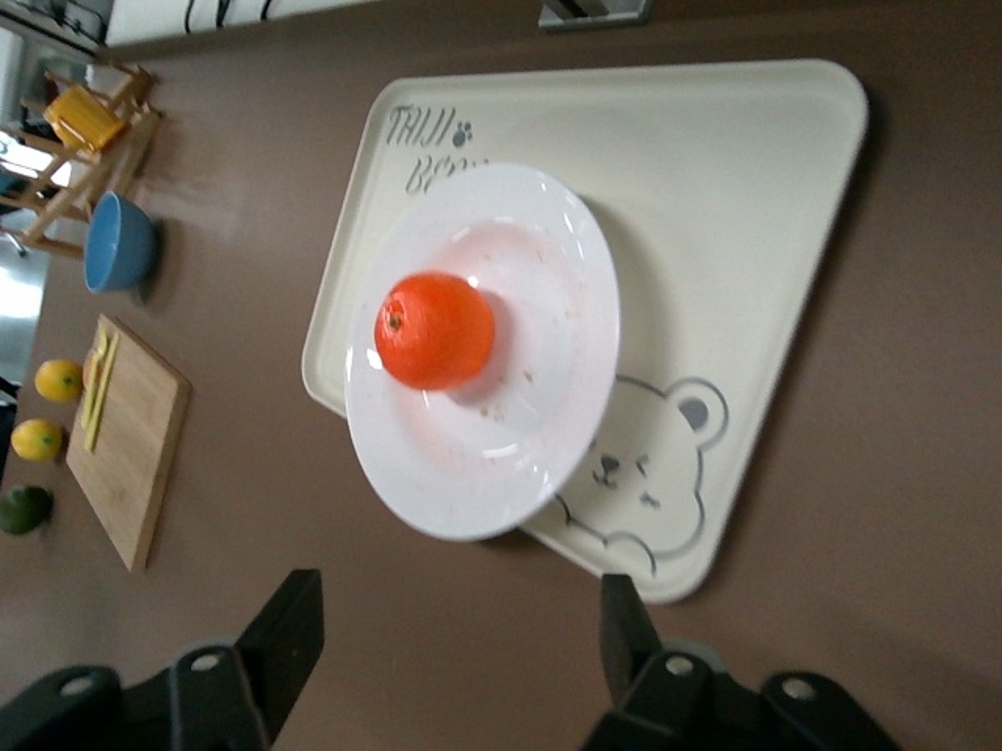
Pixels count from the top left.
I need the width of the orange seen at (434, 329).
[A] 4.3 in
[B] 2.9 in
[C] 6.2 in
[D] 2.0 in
B
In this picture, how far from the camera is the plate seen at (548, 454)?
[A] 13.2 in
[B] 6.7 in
A
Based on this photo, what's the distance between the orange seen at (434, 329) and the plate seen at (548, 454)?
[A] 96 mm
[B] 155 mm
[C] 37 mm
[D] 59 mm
A
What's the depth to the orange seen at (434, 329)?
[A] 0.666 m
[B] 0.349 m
B
